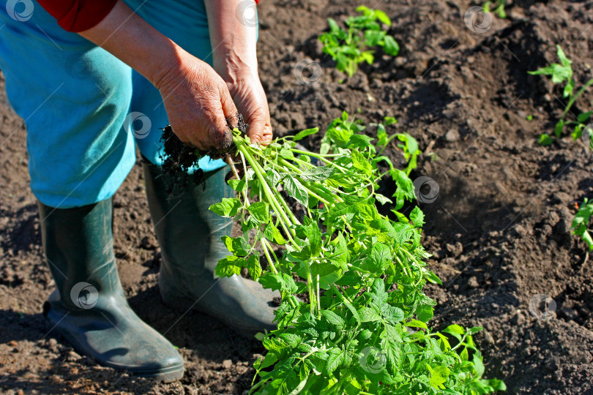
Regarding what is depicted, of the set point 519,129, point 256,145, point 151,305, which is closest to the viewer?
point 256,145

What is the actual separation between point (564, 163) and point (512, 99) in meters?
0.65

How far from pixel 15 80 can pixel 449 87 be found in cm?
242

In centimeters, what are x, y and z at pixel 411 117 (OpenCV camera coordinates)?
(71, -50, 313)

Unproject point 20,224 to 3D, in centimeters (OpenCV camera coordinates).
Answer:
(-160, 16, 292)

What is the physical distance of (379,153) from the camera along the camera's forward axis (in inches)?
101

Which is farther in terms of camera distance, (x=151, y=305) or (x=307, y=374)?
(x=151, y=305)

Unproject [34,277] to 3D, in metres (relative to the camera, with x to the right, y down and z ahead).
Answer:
(-1.40, 0.43, 2.69)

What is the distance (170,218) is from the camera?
7.36ft

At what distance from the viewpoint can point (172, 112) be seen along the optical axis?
1641mm

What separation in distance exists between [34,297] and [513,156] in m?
2.68

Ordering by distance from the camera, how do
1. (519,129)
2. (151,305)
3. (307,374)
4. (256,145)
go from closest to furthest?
(307,374), (256,145), (151,305), (519,129)

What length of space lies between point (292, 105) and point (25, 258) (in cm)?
179

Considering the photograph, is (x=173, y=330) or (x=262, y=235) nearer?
(x=262, y=235)

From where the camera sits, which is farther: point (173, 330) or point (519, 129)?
point (519, 129)

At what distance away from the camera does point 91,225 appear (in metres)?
2.12

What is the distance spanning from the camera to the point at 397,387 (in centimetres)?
147

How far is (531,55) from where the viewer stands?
3.31m

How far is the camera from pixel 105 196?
207cm

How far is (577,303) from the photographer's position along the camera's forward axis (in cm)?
216

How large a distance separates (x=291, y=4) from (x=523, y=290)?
10.7 ft

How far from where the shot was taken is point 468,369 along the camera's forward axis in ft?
5.82

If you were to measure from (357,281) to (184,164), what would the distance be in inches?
32.8
